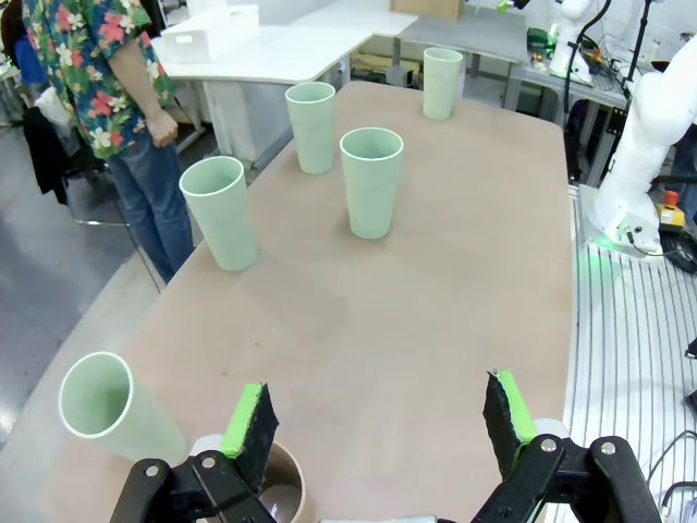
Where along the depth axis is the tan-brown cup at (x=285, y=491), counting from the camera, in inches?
15.0

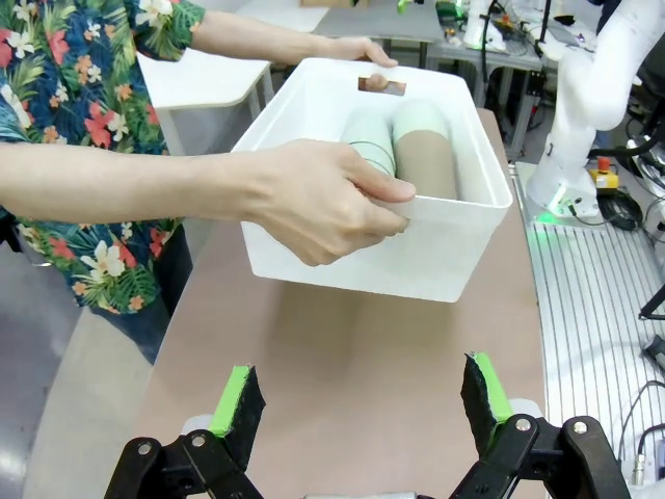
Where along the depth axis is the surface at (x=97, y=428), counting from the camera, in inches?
51.3

